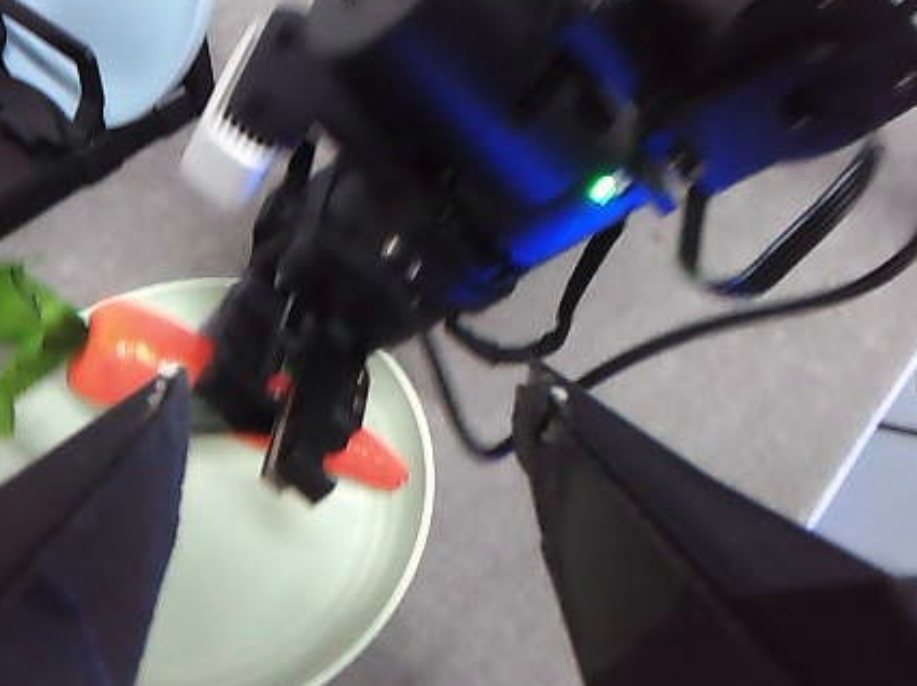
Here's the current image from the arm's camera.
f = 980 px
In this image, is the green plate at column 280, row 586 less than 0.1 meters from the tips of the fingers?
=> no
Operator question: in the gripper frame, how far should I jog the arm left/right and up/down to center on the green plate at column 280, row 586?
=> 0.030 meters to the left, 0.207 meters down
